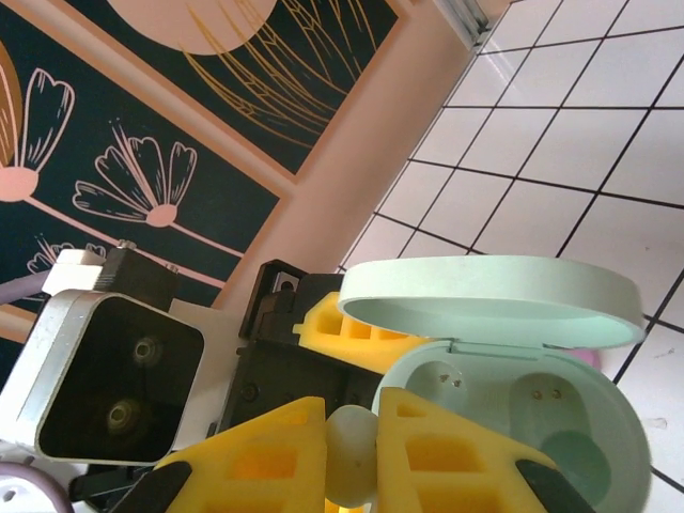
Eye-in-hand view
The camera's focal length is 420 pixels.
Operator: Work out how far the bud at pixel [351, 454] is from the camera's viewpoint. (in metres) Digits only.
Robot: 0.077
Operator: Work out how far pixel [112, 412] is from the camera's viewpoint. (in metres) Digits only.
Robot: 0.108
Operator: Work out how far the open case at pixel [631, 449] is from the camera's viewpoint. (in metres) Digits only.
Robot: 0.080
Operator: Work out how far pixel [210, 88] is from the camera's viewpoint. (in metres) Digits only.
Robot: 0.575
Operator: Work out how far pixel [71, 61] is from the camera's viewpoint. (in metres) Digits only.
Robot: 0.494
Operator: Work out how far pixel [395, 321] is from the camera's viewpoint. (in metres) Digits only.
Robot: 0.108
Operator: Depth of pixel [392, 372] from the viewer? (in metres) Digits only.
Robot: 0.111
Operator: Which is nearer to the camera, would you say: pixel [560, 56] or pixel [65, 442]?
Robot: pixel [65, 442]
